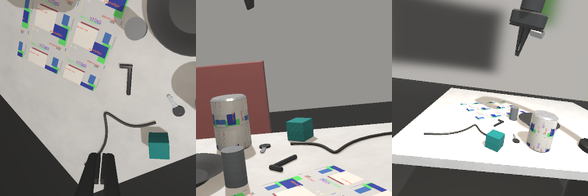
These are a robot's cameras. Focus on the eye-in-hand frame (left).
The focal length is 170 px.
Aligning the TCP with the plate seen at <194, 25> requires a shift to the right.
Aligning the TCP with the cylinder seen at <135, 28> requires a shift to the right.
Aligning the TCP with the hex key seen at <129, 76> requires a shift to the right.
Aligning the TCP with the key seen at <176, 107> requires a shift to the right.
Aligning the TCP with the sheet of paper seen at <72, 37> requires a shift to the left.
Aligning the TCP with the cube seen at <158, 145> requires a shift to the right.
